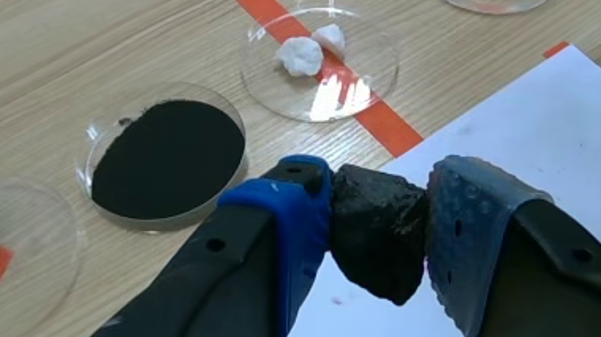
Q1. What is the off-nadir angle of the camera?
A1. About 34°

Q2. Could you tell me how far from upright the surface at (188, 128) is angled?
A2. About 88°

